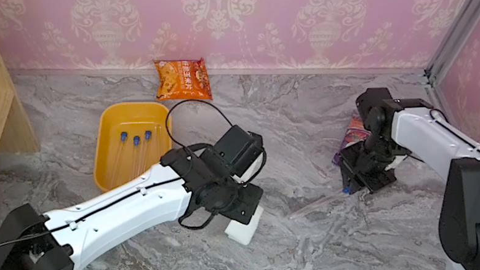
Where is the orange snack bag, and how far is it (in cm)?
(188, 79), 116.6 cm
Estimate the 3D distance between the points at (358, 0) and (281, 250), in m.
0.61
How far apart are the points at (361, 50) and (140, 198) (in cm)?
88.9
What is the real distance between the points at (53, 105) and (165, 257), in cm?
50.1
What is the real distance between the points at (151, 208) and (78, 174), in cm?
54.3
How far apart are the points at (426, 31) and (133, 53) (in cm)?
75.4
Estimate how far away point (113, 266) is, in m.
0.90
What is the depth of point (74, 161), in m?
1.06
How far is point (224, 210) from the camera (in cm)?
73.0
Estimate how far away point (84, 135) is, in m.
1.10
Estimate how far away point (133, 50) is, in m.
1.20
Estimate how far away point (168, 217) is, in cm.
57.6
